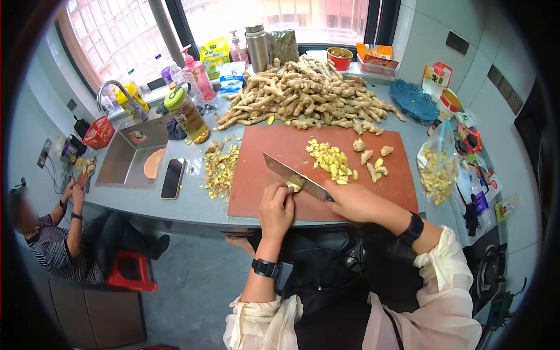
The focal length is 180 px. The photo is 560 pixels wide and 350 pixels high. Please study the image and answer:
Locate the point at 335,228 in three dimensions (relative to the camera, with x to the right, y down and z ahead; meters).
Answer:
(0.338, 0.354, 1.028)

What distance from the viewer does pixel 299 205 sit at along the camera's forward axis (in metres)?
0.438

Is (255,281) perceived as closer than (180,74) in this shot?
Yes

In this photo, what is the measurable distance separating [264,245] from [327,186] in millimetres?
193

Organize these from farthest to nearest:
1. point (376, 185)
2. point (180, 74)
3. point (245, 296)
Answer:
point (180, 74), point (376, 185), point (245, 296)

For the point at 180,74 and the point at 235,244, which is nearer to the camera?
the point at 180,74

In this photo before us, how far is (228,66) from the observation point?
681mm

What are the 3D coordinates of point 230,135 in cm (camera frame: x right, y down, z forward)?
(-17.1, -12.1, 58.4)

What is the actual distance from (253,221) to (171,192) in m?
0.290

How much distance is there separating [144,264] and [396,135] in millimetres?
1842

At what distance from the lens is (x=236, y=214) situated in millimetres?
450

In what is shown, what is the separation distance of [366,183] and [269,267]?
0.325 meters

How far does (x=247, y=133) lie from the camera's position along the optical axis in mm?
564

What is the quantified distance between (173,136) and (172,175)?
177mm

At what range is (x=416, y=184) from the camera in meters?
0.440

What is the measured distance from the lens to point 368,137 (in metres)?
0.511

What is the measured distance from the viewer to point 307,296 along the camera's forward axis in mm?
397

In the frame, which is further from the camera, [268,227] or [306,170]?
[306,170]

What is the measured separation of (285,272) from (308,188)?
0.219 meters

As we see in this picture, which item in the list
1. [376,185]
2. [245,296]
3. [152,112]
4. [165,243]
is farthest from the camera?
[165,243]

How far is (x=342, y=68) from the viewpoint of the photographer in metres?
0.646

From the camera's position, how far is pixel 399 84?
0.619 m

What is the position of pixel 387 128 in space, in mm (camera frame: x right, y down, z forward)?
(385, -152, 550)
